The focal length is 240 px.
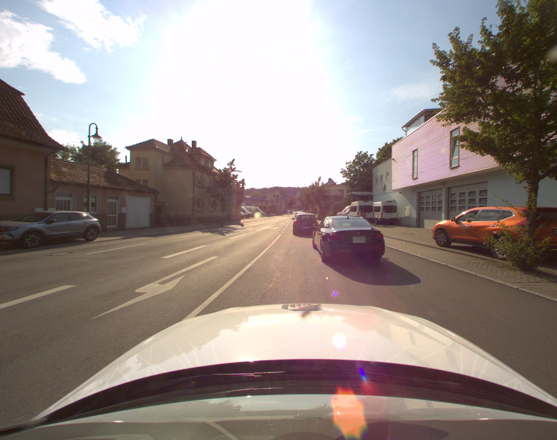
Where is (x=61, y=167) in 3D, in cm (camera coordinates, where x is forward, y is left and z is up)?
(1702, 1404, 343)

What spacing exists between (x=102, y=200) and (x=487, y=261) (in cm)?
2151

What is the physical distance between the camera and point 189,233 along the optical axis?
18502 mm

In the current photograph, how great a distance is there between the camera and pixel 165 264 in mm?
7597

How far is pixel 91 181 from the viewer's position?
17449 millimetres

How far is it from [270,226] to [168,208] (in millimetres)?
12172

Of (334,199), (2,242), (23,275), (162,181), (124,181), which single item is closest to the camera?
(23,275)

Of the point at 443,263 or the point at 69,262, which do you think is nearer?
the point at 443,263

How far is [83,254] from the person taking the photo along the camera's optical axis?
9.51 meters

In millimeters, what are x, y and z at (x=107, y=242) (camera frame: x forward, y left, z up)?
(13404, 8703, -1123)

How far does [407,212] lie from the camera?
83.8 feet

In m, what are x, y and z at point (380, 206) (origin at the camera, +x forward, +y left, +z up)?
(27.10, -11.79, 1.52)

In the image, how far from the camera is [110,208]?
18781mm

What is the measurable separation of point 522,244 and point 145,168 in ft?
100

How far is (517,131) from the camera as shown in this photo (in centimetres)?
558

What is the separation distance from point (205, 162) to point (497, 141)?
31305 mm

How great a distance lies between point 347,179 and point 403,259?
38.2m

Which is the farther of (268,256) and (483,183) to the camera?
(483,183)

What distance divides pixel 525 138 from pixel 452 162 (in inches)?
505

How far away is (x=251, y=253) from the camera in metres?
9.20

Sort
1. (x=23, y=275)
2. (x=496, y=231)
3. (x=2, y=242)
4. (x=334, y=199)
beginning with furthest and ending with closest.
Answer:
1. (x=334, y=199)
2. (x=2, y=242)
3. (x=23, y=275)
4. (x=496, y=231)

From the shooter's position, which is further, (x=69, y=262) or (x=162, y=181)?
(x=162, y=181)

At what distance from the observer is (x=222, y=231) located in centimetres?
1972
